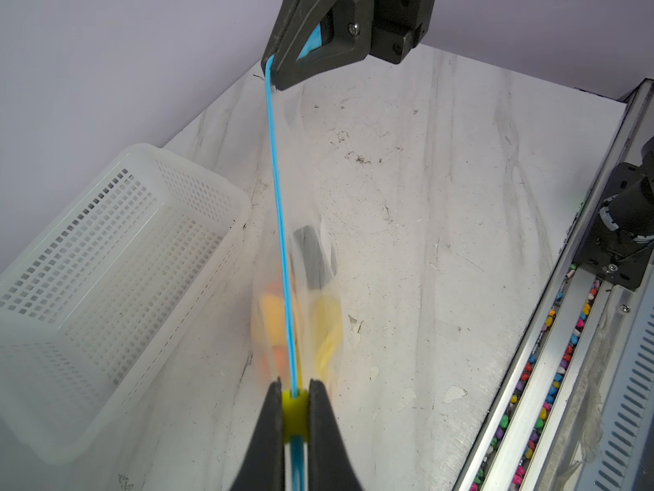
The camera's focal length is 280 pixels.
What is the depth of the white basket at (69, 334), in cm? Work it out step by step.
Physical size ≈ 25.0 cm
Edges: (43, 231), (170, 353)
Size in the image = √((170 - 43)² + (353 - 231)²) = 176 px
Depth = focal length × physical size / size in the image = 280 × 25.0 / 176 = 39.8 cm
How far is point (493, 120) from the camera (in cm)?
51.9
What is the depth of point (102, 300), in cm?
45.8
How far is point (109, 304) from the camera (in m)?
0.453
